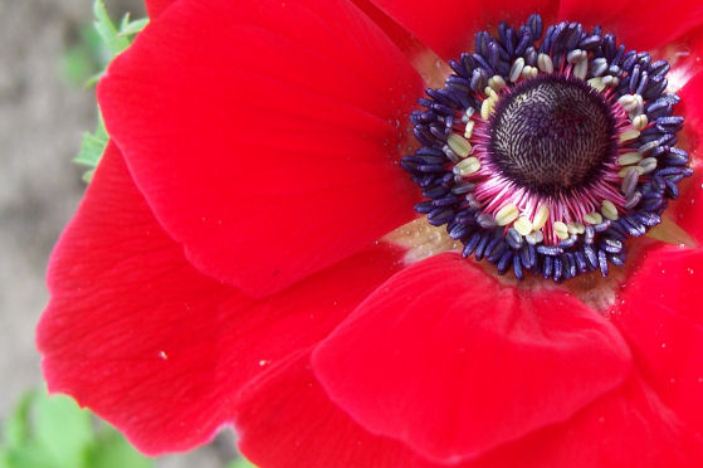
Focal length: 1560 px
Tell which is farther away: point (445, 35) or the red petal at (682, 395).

Point (445, 35).

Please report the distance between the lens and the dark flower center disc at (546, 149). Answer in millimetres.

138 millimetres.

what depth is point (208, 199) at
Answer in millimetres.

121 millimetres.

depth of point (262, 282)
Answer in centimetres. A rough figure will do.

12 centimetres.

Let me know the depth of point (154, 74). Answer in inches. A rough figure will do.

5 inches.

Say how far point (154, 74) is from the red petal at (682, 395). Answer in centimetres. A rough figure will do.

5 centimetres.

